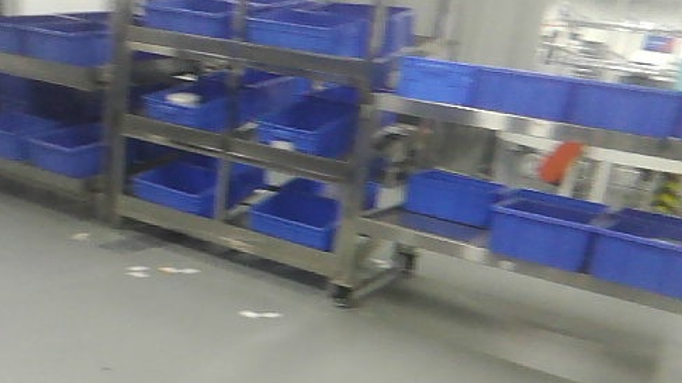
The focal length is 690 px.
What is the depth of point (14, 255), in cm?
274.2
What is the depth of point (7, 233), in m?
2.979
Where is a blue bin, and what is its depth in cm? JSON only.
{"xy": [547, 230], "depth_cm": 219.4}
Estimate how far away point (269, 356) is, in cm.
223.1
